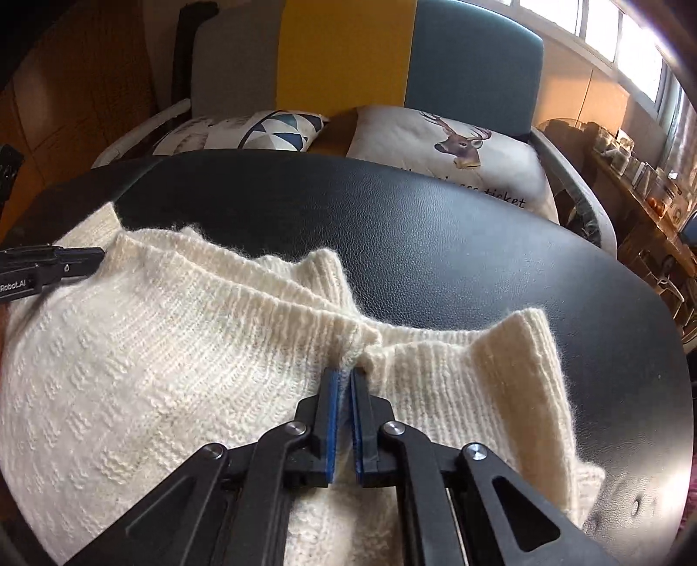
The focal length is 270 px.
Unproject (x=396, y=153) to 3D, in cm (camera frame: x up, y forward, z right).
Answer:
(30.4, 47.3, 10.8)

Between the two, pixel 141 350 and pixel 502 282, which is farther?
pixel 502 282

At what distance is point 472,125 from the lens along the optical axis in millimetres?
545

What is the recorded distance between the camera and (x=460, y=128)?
47.2 centimetres

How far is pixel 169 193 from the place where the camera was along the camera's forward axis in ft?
0.779

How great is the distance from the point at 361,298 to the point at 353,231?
0.061 m

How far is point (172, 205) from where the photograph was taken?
0.733ft

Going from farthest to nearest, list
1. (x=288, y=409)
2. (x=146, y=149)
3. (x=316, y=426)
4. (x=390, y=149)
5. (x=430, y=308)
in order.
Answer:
(x=146, y=149) > (x=390, y=149) > (x=430, y=308) > (x=288, y=409) > (x=316, y=426)

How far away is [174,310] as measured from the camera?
0.127m

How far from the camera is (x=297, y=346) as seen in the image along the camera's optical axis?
0.121 metres

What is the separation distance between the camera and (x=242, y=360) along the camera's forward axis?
0.384 feet

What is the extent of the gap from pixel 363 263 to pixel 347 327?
0.241ft

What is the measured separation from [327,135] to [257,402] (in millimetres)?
747

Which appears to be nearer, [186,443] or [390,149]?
[186,443]

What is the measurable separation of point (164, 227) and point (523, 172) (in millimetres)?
647

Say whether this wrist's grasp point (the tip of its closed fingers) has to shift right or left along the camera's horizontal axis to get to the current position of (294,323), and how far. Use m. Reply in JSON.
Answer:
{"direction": "left", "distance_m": 0.024}

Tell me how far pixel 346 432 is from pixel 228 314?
3.23 inches

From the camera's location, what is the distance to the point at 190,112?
669mm

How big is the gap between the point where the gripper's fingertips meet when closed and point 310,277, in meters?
0.054

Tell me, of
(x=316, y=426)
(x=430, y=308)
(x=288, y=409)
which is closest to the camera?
(x=316, y=426)

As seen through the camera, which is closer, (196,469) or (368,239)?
(196,469)

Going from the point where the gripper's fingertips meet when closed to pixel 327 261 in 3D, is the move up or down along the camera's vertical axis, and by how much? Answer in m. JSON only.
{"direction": "up", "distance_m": 0.059}

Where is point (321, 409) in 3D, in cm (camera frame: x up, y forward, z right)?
(-3.5, 8.2, -0.7)

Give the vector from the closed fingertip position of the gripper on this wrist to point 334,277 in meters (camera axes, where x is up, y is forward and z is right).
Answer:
(0.050, 0.010, -0.005)

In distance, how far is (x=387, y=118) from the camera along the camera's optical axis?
19.90 inches

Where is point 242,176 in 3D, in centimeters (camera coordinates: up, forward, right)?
(13.5, 24.7, -10.6)
